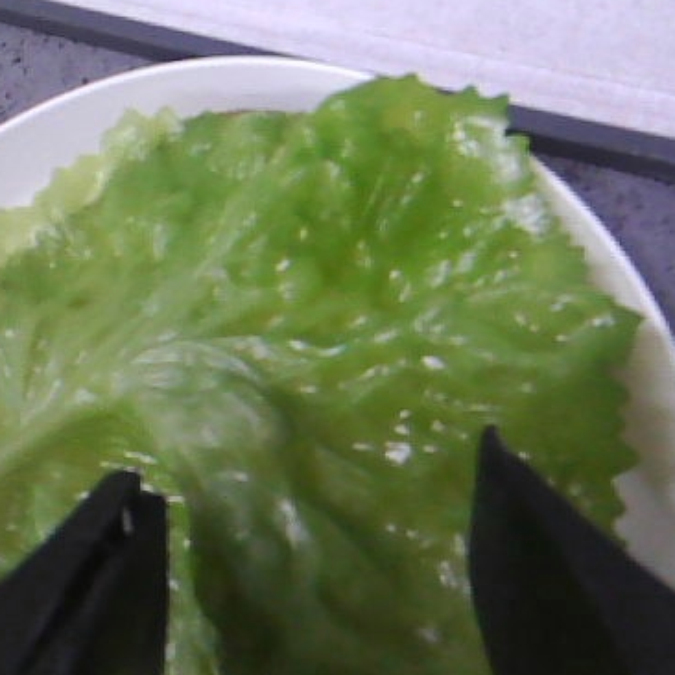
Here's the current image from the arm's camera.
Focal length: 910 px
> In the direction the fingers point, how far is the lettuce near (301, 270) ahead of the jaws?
4.6 cm
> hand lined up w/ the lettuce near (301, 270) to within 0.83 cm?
no
